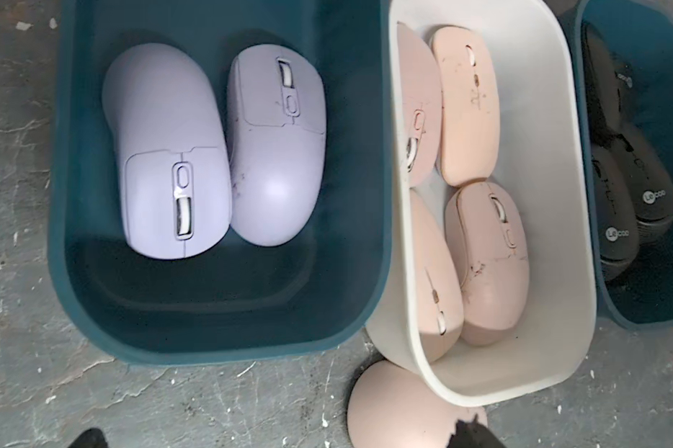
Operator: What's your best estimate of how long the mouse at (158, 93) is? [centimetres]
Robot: about 11 centimetres
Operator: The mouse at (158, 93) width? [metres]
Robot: about 0.05 metres
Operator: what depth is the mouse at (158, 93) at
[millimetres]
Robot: about 244 millimetres
